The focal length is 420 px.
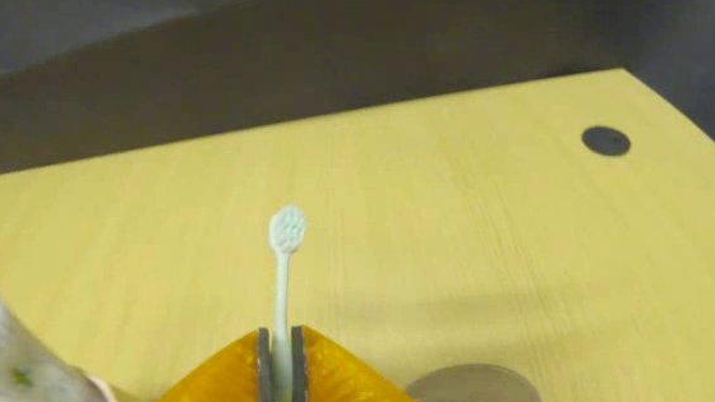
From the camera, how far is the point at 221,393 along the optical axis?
0.097m

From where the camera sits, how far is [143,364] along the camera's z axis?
9.67 inches

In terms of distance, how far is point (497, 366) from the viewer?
0.228 meters

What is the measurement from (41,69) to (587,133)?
0.644 metres

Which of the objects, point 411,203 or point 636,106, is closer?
point 411,203

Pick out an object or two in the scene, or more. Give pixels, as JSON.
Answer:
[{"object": "toothbrush", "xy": [284, 266]}]

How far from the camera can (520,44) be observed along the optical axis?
1.361 ft

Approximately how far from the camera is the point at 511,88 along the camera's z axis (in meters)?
0.461

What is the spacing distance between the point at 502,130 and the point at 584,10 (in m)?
0.199

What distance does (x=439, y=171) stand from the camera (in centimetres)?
37.2

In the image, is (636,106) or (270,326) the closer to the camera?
(270,326)

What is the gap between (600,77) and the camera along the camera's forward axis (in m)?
0.449

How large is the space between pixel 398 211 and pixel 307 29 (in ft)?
0.754

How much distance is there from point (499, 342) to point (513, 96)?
0.330m

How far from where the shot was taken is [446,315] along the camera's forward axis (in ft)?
0.859

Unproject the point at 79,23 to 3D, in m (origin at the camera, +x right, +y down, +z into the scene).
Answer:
(-0.307, -0.222, 0.339)

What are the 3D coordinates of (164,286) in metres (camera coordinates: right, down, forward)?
(-0.154, 0.084, 0.302)

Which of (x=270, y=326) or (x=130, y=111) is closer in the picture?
(x=270, y=326)
